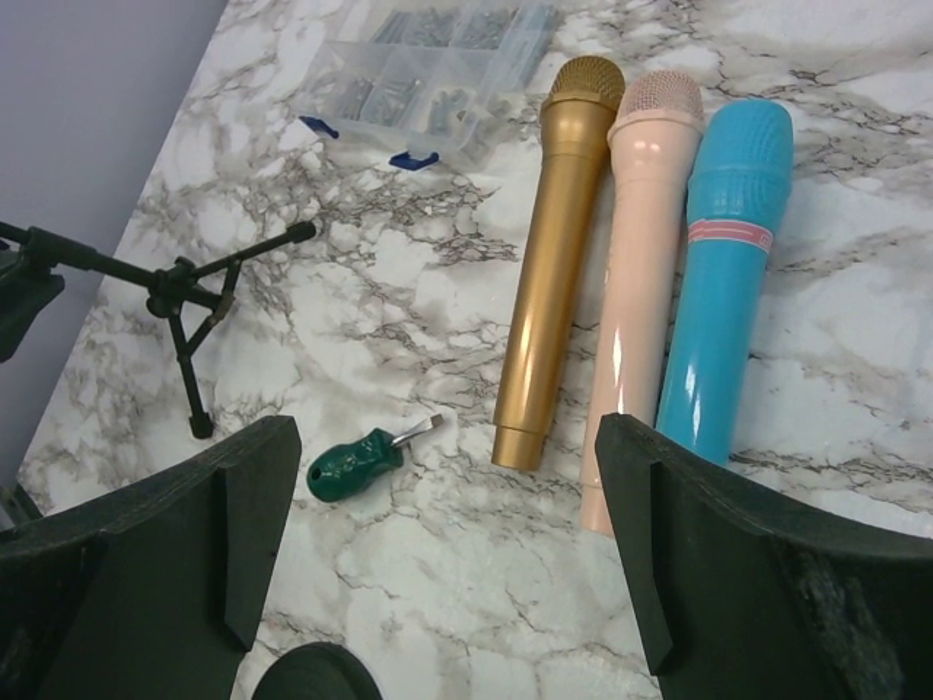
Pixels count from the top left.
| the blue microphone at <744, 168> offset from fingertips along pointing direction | 5.6 inches |
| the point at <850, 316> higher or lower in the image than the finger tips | higher |
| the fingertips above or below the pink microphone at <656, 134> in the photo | below |
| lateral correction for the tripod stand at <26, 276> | left |
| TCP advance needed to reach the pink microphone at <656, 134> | 7.1 inches |
